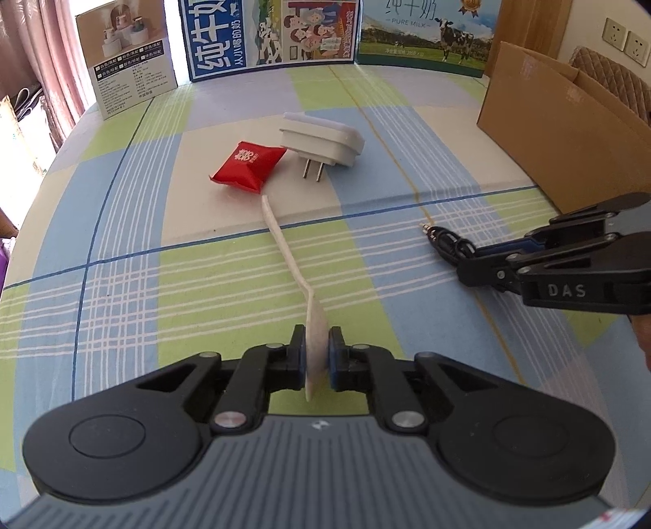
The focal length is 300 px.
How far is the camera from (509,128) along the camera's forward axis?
0.949 feet

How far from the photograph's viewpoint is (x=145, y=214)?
0.231m

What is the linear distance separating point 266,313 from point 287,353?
8.3 cm

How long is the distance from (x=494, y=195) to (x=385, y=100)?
7.95 inches

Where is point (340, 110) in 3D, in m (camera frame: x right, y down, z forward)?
(0.025, -0.179, 0.337)

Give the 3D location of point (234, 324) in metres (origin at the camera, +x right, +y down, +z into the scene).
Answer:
(-0.053, 0.041, 0.180)

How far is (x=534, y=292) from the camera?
4.91 inches

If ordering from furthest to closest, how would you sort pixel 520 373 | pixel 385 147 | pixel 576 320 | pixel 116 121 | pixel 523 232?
pixel 116 121 → pixel 385 147 → pixel 523 232 → pixel 576 320 → pixel 520 373

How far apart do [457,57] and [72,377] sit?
2.303 ft

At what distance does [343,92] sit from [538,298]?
362 millimetres

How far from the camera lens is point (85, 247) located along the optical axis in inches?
8.19

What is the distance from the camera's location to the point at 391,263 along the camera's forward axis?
0.211 metres

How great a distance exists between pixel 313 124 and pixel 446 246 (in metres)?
0.134

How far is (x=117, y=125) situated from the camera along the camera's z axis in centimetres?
32.8

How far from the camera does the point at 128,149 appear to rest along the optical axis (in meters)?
0.291

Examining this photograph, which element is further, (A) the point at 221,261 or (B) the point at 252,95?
(B) the point at 252,95

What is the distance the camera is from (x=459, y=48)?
16.69 inches

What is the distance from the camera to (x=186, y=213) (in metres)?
0.233

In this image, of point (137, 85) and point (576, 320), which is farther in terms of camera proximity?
point (137, 85)

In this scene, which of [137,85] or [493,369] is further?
[137,85]

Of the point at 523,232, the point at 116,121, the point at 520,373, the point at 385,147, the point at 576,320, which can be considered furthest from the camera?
the point at 116,121

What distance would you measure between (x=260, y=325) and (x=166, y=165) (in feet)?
0.665

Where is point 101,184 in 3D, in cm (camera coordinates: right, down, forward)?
(-23.1, -7.8, 25.5)
